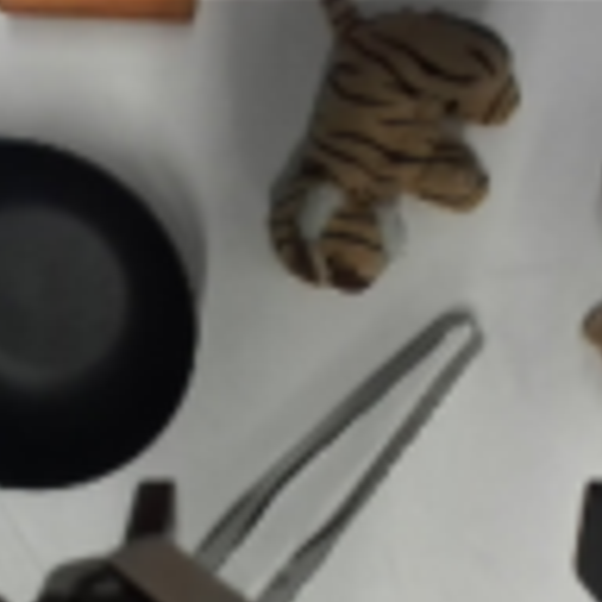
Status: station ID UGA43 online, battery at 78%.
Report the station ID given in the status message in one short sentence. The station ID is UGA43.
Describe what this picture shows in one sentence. A striped plush tiger lies on a pale surface near a round black pan or bowl and a pair of tongs, with parts of a gripper and other objects at the edges.
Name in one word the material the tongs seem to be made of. Metal
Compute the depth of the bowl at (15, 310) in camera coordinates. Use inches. Estimated at 16.6in.
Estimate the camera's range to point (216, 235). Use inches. About 16.6in.
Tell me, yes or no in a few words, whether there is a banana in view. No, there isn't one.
